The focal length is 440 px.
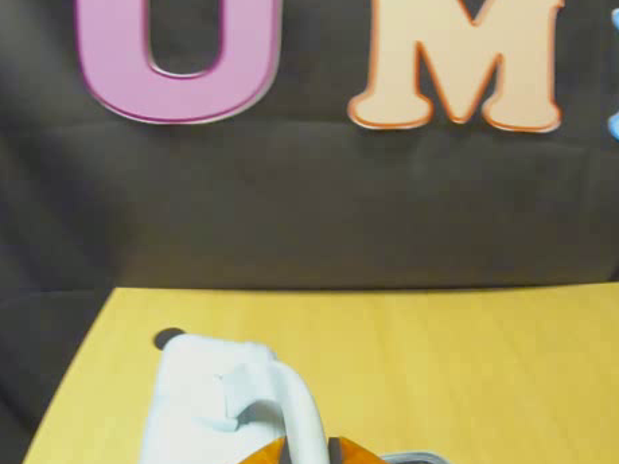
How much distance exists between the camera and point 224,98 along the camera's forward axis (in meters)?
0.53

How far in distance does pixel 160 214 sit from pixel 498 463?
1.927 ft

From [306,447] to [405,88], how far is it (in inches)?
20.69

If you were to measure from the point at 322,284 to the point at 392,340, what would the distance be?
0.534 feet

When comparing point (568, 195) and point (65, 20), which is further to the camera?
point (568, 195)

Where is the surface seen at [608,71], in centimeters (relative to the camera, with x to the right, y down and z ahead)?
(47.6, -30.7, 52.7)

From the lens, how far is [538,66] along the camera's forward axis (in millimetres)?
521

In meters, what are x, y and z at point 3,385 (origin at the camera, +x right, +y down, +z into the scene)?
(-0.682, 0.365, 0.717)

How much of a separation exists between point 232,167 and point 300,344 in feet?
0.97

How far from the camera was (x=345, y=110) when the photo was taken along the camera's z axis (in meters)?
0.55

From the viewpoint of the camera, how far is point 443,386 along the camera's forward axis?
51.0cm

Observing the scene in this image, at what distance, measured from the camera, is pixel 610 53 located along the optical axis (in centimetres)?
51.0

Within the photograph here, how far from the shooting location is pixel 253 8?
1.517 feet

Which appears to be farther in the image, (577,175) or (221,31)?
(577,175)

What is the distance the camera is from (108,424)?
0.43 metres

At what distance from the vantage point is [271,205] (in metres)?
0.61

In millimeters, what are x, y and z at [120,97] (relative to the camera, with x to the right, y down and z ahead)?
(-251, -208, 512)

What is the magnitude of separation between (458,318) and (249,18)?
0.58m

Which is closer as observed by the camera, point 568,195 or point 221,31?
point 221,31

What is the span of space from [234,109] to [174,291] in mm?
355

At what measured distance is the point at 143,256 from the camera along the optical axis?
64.7 centimetres
